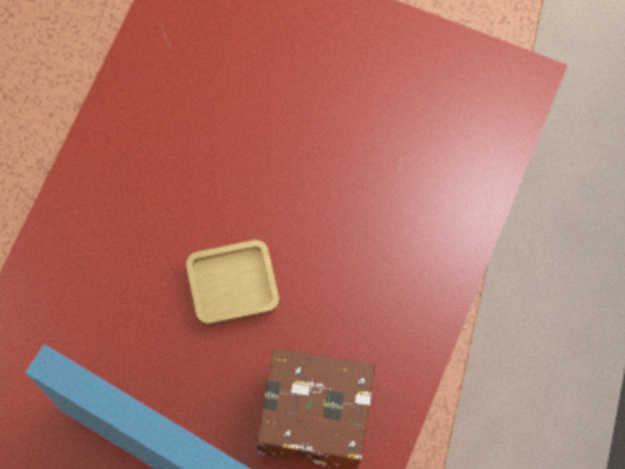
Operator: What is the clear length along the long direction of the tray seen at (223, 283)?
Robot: 0.064 m.
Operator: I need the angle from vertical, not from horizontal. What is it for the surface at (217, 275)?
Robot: 90°.
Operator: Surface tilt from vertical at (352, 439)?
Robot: 90°.
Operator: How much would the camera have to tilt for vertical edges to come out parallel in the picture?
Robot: 71°.
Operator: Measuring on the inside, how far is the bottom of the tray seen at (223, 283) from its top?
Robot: 0.010 m.
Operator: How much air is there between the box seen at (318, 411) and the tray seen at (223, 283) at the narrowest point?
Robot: 0.046 m.
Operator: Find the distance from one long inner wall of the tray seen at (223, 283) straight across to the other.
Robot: 0.056 m.
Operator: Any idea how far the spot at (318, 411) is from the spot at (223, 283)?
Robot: 0.165 m.
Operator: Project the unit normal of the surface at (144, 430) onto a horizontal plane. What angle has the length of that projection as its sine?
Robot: 1°.
